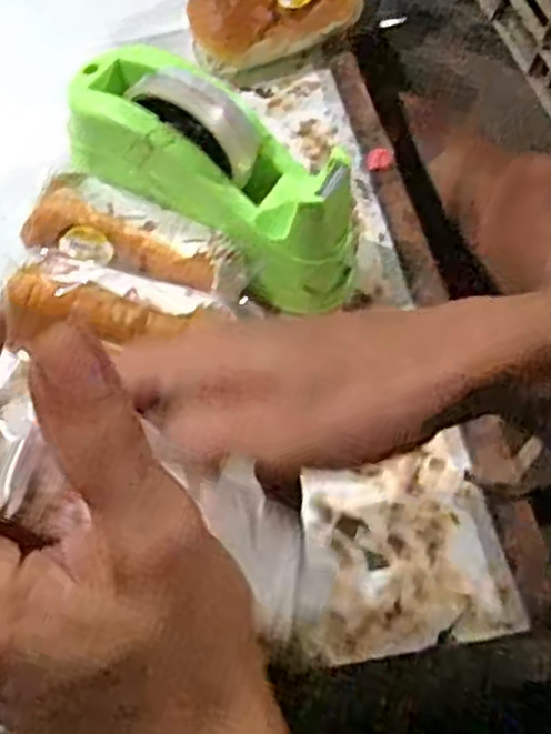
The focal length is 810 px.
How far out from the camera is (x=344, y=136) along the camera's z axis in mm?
588

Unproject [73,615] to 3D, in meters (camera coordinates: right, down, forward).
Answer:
(-0.047, 0.054, 0.201)

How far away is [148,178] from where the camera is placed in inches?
18.37

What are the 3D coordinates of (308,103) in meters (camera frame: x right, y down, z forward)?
(0.026, -0.205, 0.602)

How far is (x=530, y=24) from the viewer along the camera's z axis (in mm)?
978

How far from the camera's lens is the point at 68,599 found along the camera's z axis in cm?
20.2

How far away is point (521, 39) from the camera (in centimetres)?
99.9

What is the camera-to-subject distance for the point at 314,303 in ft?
1.669

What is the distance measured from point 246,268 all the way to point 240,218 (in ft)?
0.100

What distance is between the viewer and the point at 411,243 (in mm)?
531

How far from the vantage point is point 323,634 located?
45.3 centimetres

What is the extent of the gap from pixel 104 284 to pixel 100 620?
27.3 centimetres

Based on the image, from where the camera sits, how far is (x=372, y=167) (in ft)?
1.845

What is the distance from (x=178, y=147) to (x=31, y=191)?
14.7cm

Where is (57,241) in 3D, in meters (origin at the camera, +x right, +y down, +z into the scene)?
(-0.130, -0.076, 0.470)
